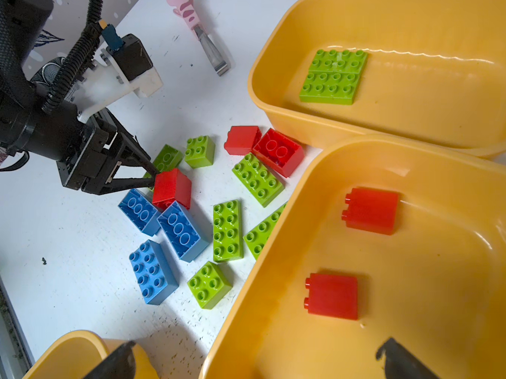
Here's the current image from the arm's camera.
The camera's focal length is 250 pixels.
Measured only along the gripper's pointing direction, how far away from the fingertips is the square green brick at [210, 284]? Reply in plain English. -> Looking down the gripper's axis, the fingertips are behind the square green brick at [210, 284] by 13.1 centimetres.
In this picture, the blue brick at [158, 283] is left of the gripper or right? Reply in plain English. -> Compared with the jaws, the blue brick at [158, 283] is off to the left.
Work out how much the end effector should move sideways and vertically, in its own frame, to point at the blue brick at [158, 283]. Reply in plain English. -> Aligning the claw with the blue brick at [158, 283] in the gripper's frame takes 10.8 centimetres left and 10.0 centimetres down.
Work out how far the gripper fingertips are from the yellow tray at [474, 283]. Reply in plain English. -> The gap from the gripper tips to the yellow tray at [474, 283] is around 19.1 centimetres.
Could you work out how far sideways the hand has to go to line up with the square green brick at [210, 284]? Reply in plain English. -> The left/right gap between the gripper fingers and the square green brick at [210, 284] measures 4.7 centimetres left.
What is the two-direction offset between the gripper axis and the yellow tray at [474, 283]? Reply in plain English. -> In the gripper frame, pointing the fingers straight at the yellow tray at [474, 283] calls for a shift of 16.5 centimetres right and 4.5 centimetres down.
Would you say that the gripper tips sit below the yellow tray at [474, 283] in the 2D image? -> Yes.
